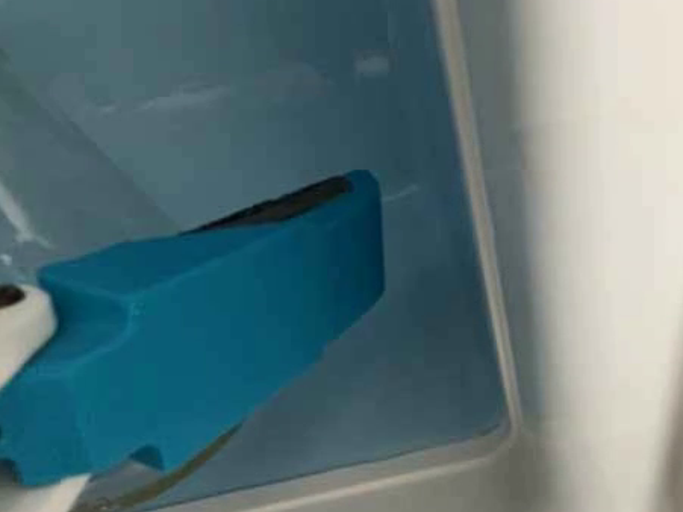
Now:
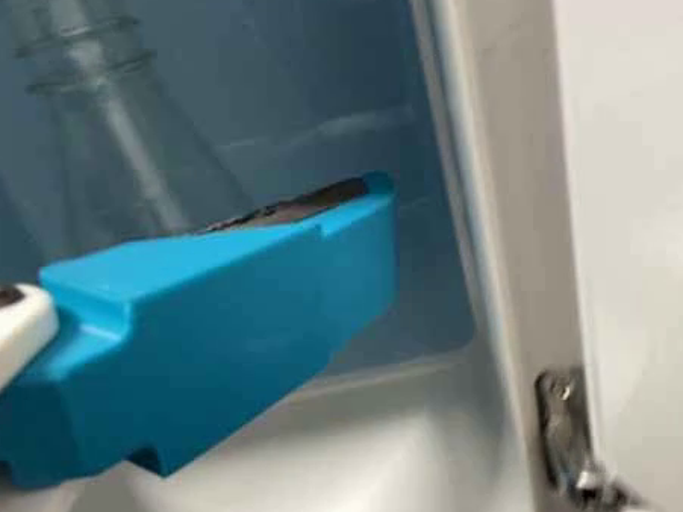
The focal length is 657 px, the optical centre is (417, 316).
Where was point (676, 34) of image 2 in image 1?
out of view
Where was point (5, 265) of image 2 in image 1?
out of view
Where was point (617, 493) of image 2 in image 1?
out of view
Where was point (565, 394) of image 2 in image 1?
out of view
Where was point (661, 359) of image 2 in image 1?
out of view
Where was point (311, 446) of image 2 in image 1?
out of view
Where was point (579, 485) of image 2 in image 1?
out of view
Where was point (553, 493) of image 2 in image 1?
out of view
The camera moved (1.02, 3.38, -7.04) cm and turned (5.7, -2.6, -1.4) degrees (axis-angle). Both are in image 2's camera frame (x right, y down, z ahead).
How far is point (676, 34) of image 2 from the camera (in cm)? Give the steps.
In image 1: out of view, so can't triangulate
Depth ≈ 7.6 cm
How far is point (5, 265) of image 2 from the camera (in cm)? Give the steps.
In image 1: out of view, so can't triangulate
Depth ≈ 20.5 cm
